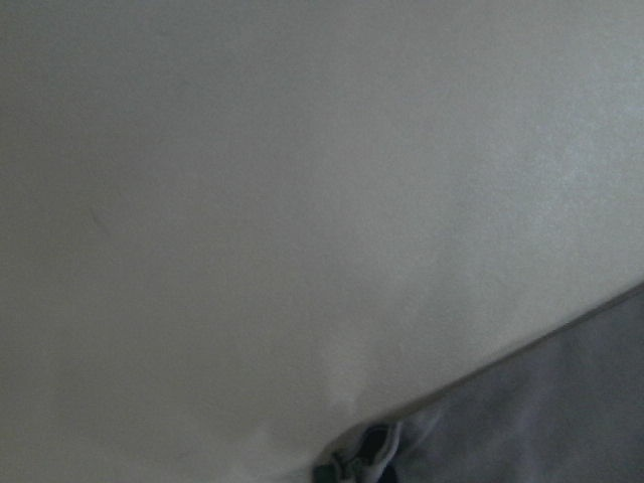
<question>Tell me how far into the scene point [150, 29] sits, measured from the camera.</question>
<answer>16.4 cm.</answer>
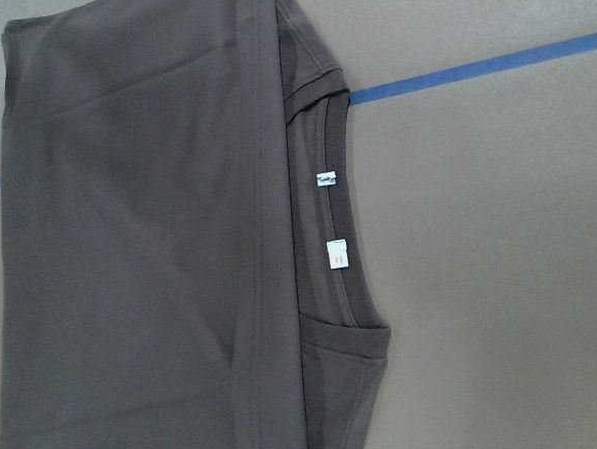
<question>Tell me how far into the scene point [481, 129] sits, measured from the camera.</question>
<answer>29.9 cm.</answer>
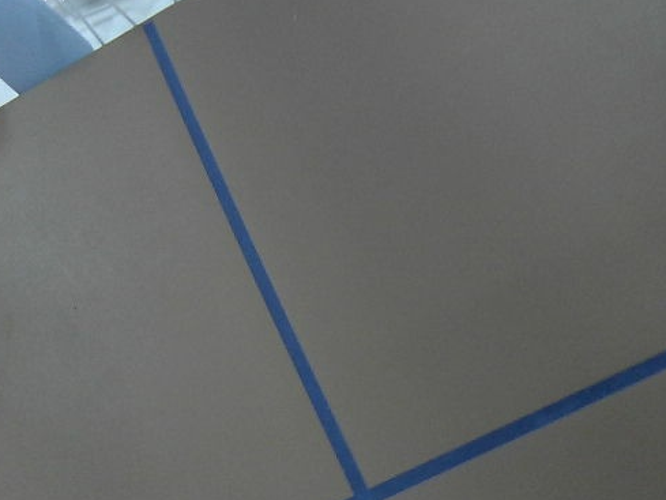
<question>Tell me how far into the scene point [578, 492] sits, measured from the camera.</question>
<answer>35.9 cm.</answer>
